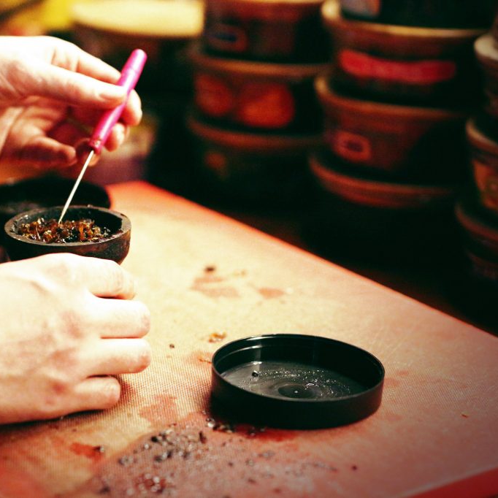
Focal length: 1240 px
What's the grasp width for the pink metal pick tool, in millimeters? about 9 mm
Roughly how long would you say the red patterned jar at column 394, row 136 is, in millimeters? about 101 mm
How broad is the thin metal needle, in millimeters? about 2 mm
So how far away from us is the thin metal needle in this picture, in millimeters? about 730 mm
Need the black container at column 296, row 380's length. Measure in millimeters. about 90 mm
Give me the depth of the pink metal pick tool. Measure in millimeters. about 763 mm
